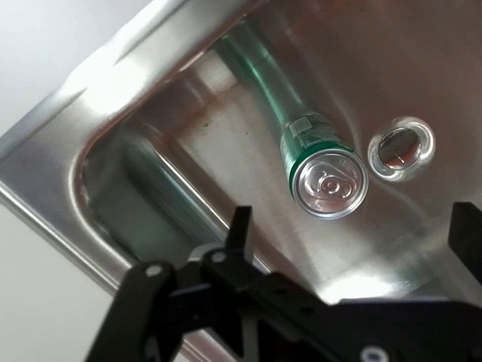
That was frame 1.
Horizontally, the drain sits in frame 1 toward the right.
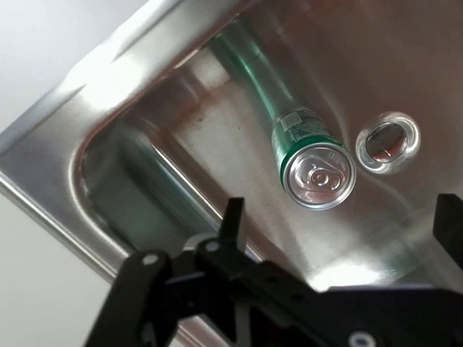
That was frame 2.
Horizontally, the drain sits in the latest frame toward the right.
